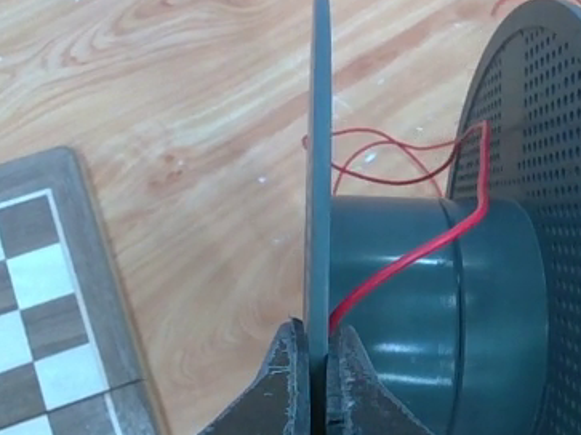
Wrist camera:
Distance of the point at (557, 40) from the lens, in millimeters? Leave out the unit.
169

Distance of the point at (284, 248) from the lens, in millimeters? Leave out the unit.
421

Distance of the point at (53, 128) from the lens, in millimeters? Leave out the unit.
438

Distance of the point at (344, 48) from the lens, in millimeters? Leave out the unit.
461

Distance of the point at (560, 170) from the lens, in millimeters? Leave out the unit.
162

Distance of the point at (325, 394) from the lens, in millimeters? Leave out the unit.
106

